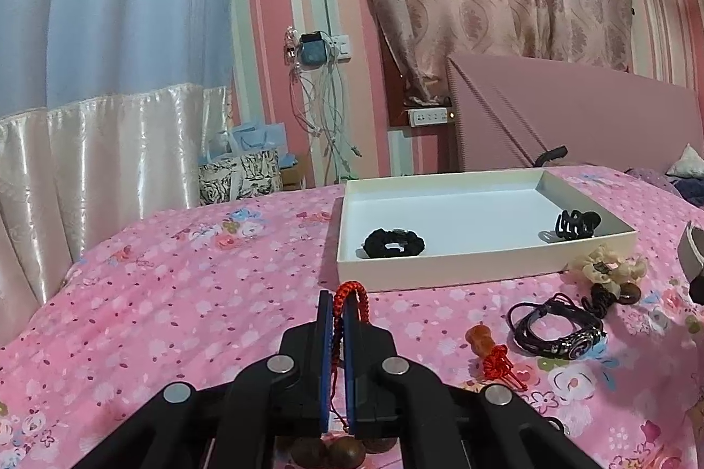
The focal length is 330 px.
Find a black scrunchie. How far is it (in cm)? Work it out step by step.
Location: (377, 244)
Edges: (363, 244), (422, 240)
Apparent size = √((422 - 363)² + (244 - 240)²) = 59 px
True size ≈ 6.2 cm
Distance from the camera = focal length × true size / apparent size = 330 × 6.2 / 59 = 34.7 cm
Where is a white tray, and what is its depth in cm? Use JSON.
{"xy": [487, 227], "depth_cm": 37.3}
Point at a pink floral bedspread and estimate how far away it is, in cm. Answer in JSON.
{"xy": [192, 294], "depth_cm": 29.5}
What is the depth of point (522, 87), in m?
1.026
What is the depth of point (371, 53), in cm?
106.0
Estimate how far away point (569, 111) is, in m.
1.041
